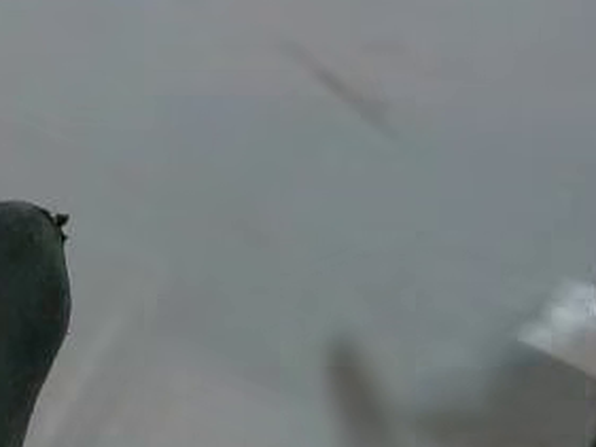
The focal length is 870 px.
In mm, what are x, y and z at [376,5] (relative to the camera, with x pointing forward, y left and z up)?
(203, -18, 52)

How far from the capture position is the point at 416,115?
221mm

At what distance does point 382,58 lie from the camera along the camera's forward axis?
8.41 inches

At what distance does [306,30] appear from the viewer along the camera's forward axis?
221 millimetres

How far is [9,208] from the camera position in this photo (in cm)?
9.3

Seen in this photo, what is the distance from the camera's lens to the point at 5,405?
82 mm

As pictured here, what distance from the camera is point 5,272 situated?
8.2 cm

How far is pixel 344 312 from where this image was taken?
30.3 centimetres

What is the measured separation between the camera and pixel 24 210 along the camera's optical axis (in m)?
0.09

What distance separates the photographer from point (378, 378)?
31.9cm
